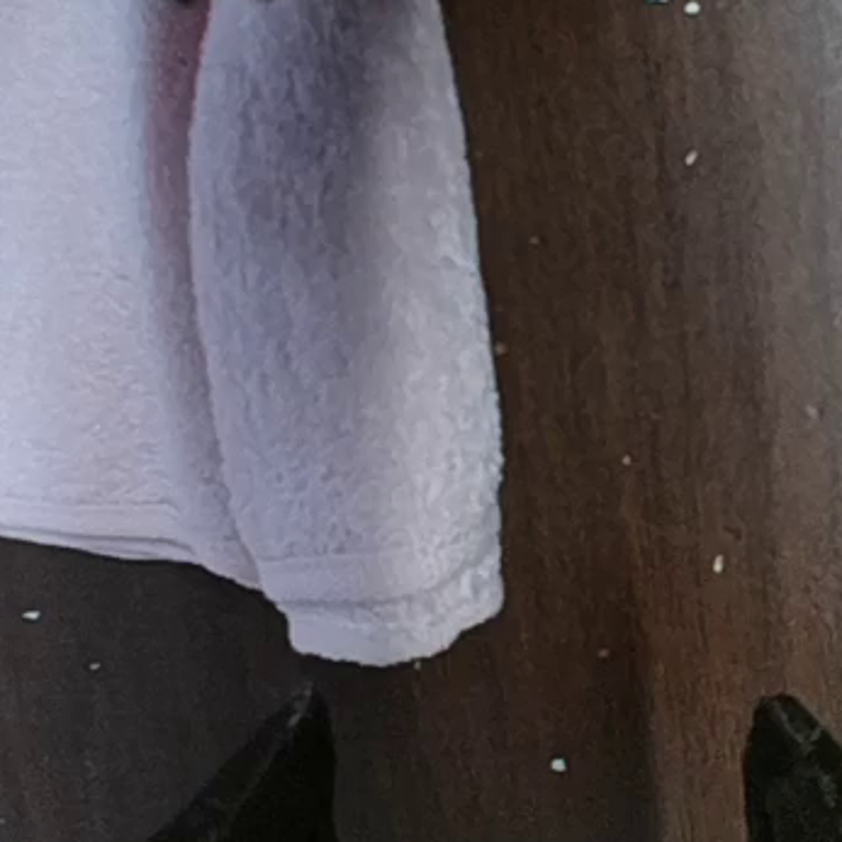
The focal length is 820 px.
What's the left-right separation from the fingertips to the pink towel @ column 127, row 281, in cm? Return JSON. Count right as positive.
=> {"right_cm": -8.5}
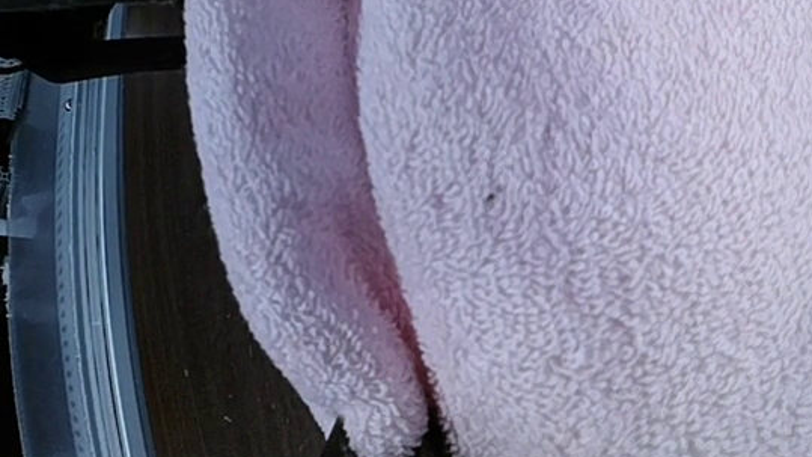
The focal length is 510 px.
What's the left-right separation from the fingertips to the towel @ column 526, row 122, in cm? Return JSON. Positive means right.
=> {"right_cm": 2.1}
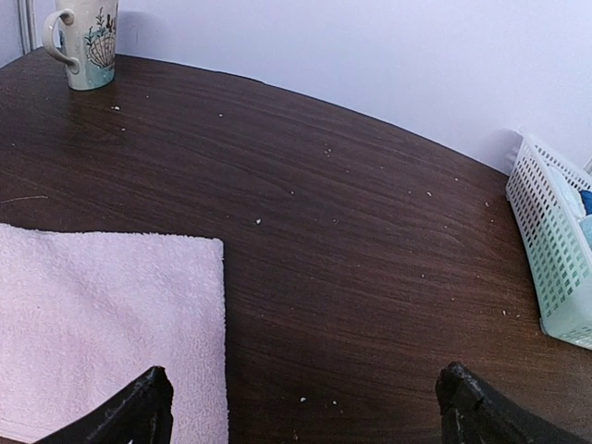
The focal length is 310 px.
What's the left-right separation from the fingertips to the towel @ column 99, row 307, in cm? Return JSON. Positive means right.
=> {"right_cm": -13.4}
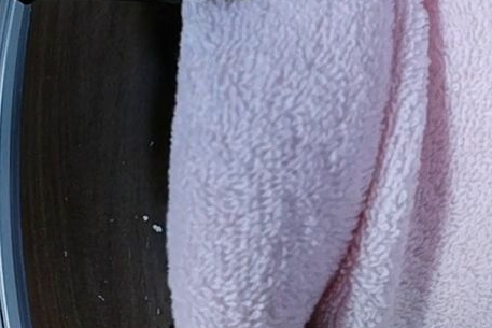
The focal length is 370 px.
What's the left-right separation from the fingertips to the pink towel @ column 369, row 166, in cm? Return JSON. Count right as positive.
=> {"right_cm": 2.7}
